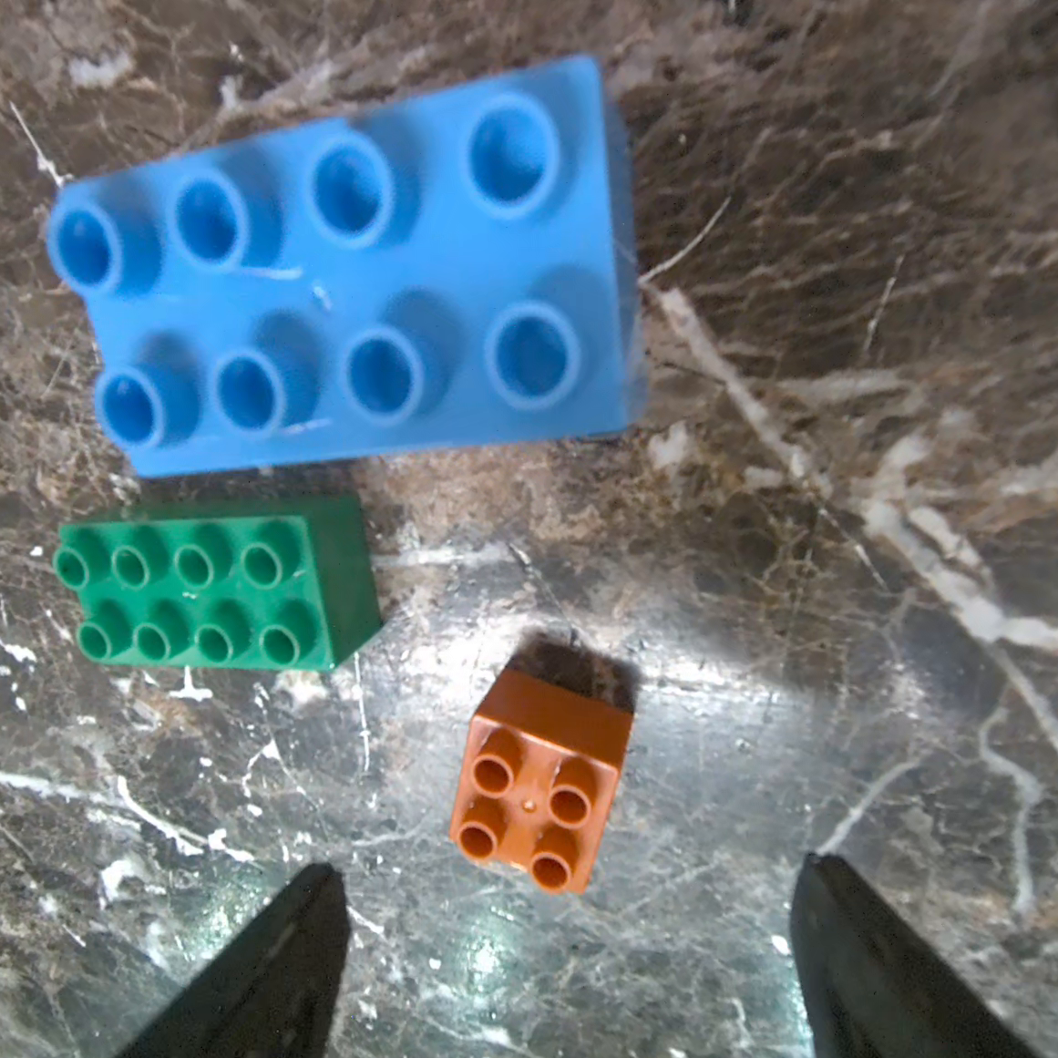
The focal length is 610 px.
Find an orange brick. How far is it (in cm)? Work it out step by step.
Pixel: (541, 790)
Endpoints: (465, 757), (613, 803)
Span in pixels = √((613 - 465)² + (803 - 757)²) = 155 px
Physical span ≈ 3.1 cm
Distance from the camera = focal length · physical span / span in pixels = 610 · 3.1 / 155 = 12.2 cm
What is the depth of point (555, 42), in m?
0.106
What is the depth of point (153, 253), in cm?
6.8
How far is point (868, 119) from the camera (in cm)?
9.9
